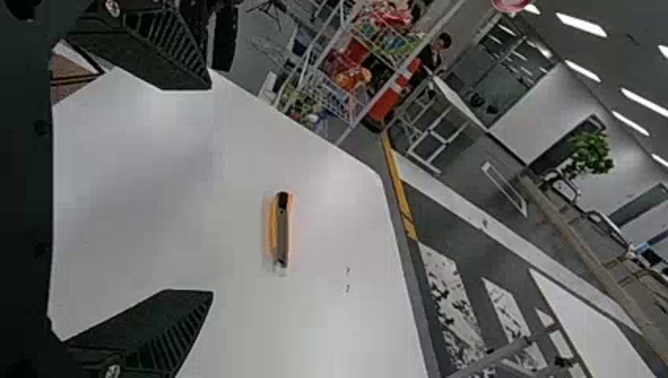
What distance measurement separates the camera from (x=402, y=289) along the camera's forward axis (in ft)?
2.01

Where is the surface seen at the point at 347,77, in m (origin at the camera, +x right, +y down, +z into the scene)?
(0.035, -0.477, 1.489)

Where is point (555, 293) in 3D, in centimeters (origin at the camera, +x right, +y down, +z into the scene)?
(72.9, 35.9, 114.6)

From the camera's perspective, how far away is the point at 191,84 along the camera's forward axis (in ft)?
0.57

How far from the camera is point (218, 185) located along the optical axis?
0.51 metres

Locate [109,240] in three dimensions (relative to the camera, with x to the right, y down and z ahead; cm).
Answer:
(-23.7, 5.4, 35.0)

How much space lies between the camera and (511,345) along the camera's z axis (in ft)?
4.14

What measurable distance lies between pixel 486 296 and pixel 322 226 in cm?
234.5

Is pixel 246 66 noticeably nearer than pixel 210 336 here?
No

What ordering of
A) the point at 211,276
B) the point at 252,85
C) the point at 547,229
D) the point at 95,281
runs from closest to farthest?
the point at 95,281 < the point at 211,276 < the point at 252,85 < the point at 547,229

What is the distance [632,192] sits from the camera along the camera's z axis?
21.492ft

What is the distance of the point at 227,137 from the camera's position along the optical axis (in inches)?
23.76

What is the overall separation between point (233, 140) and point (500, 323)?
2.43 meters

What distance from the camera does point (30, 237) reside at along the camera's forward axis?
7.9 centimetres

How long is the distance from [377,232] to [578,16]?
19.975 feet

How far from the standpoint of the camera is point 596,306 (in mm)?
4265

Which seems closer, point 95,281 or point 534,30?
point 95,281

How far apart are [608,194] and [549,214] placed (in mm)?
1463

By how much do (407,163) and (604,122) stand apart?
5.01 m

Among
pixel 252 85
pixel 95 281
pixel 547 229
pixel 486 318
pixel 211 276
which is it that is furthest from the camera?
pixel 547 229

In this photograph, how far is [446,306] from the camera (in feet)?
6.90

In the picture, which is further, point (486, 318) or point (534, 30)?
point (534, 30)

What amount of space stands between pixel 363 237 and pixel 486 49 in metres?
6.52
